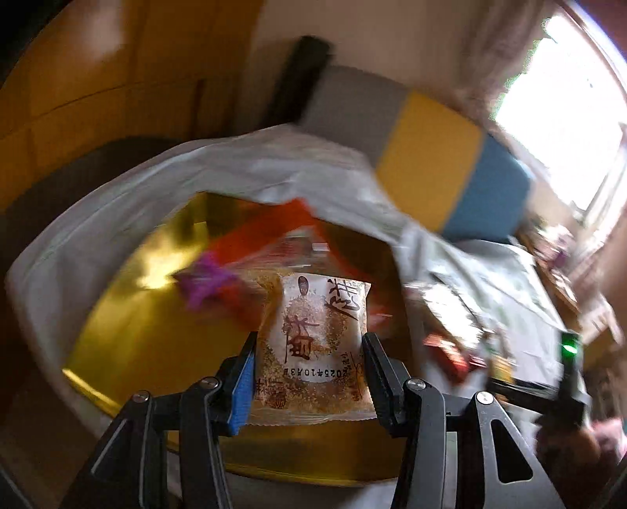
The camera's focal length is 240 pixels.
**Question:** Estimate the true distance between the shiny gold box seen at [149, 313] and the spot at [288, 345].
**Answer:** 18.2cm

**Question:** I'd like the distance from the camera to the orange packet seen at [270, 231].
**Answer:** 28.6cm

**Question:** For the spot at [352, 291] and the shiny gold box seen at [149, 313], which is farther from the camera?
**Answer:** the shiny gold box seen at [149, 313]

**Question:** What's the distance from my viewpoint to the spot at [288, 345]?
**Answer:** 10.4cm

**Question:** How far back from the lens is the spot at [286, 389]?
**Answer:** 9.5cm

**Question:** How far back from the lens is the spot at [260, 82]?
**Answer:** 99.6cm

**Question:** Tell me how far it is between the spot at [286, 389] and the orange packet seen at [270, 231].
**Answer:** 21.9cm

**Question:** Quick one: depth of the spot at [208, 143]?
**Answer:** 51.9cm

